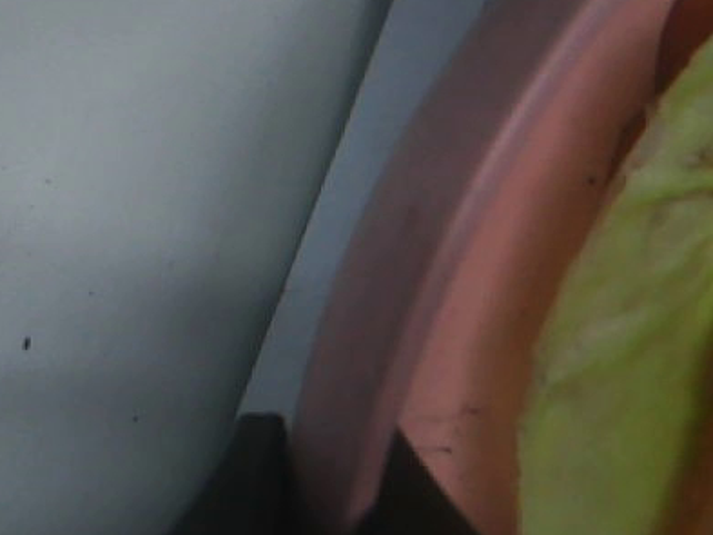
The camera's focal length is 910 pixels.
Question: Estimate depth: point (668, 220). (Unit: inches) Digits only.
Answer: 5.2

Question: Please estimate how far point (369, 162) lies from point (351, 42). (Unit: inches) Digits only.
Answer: 1.7

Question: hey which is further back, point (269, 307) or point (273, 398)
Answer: point (269, 307)

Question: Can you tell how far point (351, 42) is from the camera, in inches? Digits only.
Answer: 8.8

